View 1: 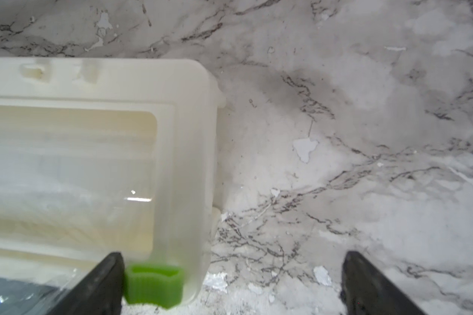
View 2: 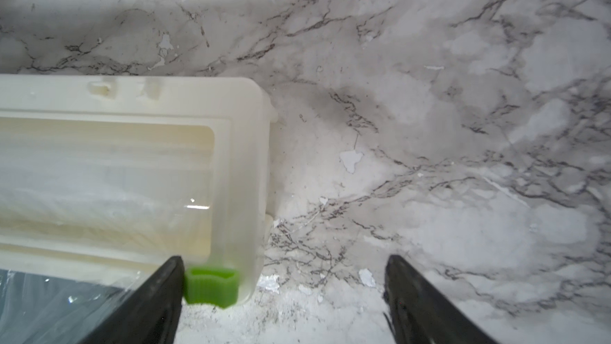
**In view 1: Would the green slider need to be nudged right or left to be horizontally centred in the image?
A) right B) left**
A)

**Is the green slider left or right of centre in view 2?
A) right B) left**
B)

